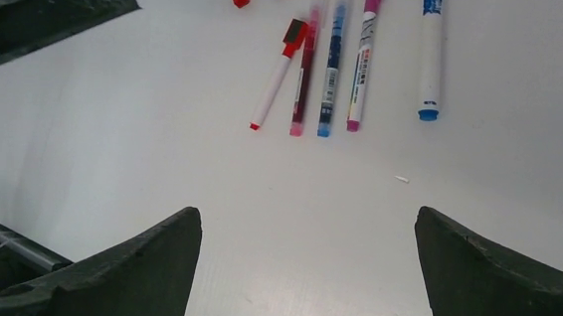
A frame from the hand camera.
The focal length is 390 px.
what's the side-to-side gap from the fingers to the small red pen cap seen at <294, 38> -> It comes to 0.5 in to the left.
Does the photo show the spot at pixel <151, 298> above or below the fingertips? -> In the photo, the spot at pixel <151, 298> is below the fingertips.
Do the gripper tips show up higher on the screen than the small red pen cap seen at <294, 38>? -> No.
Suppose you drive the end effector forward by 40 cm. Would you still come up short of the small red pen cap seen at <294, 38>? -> no
